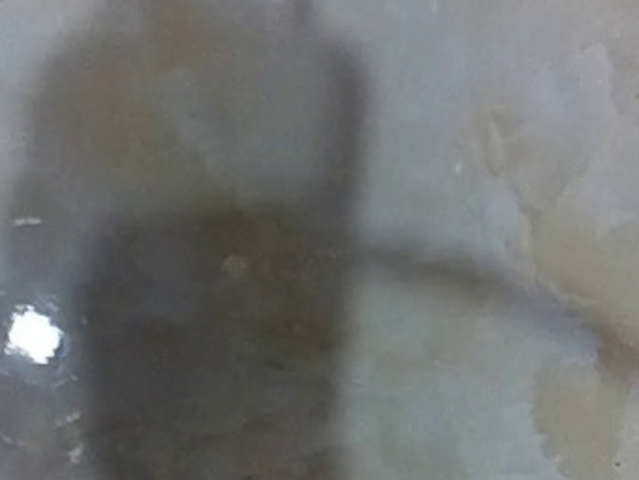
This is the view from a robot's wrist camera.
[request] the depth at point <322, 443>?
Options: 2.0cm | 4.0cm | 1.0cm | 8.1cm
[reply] 8.1cm
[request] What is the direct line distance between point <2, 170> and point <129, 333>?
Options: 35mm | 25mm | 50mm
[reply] 25mm
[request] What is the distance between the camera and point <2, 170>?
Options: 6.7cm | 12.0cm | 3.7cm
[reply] 6.7cm
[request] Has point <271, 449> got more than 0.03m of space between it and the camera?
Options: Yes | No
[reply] Yes
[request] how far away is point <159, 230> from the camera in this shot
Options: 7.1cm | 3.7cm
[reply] 7.1cm
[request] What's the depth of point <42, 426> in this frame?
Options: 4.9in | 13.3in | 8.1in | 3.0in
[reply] 3.0in
